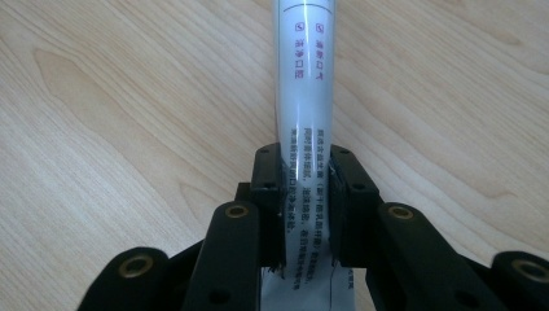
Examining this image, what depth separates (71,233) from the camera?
0.155 meters

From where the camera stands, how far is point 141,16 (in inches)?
7.35

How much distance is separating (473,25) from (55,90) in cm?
28.3

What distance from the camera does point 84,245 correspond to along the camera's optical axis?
154 millimetres

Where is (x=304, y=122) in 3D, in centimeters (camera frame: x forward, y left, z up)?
(9.3, -1.0, 1.1)

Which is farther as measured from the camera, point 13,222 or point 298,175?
point 13,222

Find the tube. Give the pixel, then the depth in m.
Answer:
(302,97), 0.093 m

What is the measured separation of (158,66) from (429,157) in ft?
0.592

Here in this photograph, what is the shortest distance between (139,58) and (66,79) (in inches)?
1.81

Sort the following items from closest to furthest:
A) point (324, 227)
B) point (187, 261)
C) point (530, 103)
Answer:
1. point (187, 261)
2. point (324, 227)
3. point (530, 103)

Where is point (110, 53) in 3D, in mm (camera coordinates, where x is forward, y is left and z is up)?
(180, 105, 66)

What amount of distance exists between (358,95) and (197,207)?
0.400 feet

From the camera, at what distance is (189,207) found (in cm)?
16.1

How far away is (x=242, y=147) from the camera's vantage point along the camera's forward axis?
17.1 centimetres

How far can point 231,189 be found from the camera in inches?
6.48

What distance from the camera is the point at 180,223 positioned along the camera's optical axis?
0.159 meters

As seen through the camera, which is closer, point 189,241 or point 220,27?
point 189,241

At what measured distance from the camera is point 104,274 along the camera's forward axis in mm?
57
